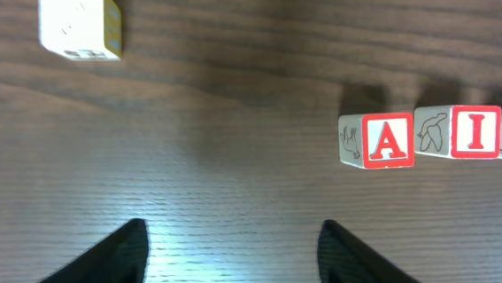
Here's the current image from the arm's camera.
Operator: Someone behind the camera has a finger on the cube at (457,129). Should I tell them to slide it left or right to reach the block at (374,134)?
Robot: left
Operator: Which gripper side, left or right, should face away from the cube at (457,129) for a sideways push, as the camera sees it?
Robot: left
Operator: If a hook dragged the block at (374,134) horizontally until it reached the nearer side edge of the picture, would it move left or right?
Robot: right
